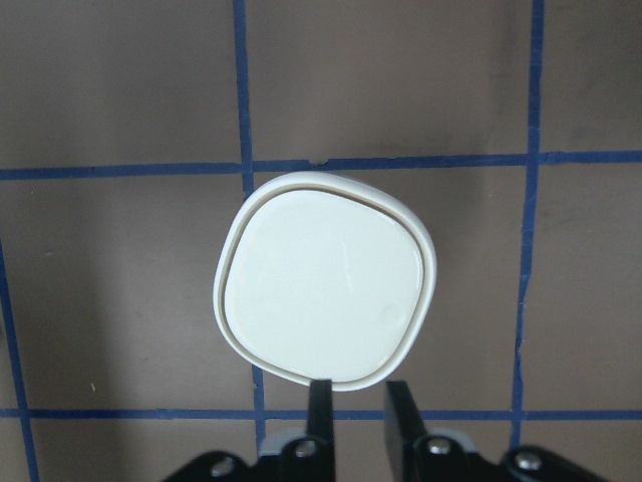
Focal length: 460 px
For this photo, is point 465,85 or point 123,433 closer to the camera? point 465,85
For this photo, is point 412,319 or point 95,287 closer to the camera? point 412,319
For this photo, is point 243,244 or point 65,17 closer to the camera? point 243,244
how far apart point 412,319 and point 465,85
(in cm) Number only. 21.1
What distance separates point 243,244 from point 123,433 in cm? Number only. 30.6
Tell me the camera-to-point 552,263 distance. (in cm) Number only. 40.9
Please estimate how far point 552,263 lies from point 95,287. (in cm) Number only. 41.5
